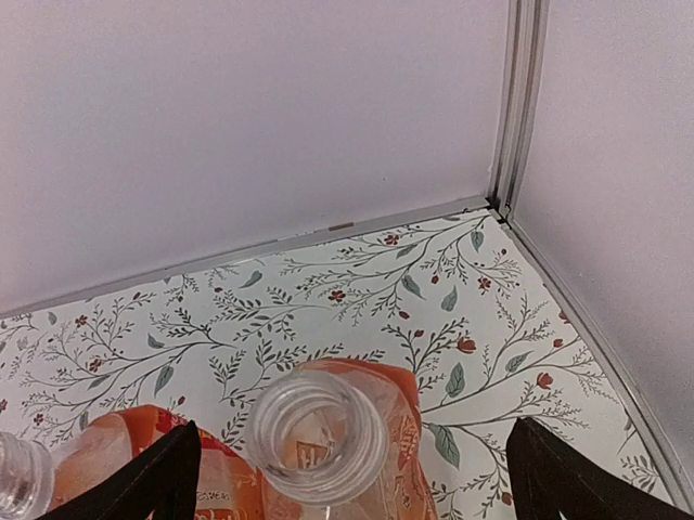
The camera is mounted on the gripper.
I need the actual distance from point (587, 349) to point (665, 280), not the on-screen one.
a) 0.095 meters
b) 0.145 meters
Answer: a
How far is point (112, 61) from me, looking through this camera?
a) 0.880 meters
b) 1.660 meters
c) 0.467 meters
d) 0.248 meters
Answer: d
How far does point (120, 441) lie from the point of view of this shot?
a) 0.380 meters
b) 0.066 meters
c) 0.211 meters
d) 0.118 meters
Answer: d
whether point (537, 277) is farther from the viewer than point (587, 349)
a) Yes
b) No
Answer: a
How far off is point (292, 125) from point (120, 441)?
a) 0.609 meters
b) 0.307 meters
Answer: b
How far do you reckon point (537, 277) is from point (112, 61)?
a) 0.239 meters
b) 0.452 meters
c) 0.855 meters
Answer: b
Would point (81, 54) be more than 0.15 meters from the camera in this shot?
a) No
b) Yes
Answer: b
